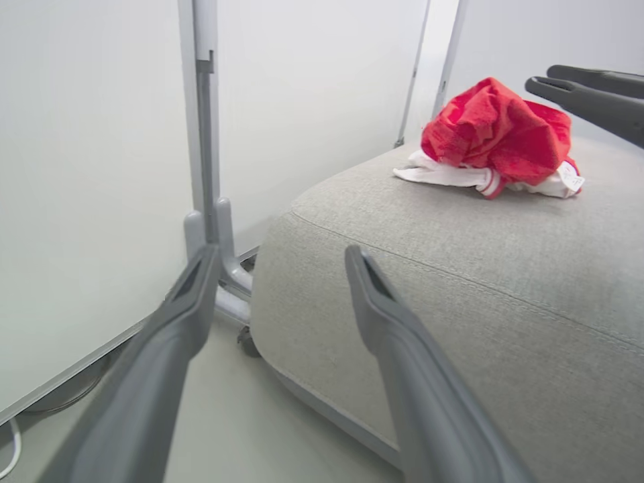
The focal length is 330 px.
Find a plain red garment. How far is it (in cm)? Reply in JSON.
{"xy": [498, 131], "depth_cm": 32.6}
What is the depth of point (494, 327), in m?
0.268
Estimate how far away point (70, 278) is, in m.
0.441
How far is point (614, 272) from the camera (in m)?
0.267
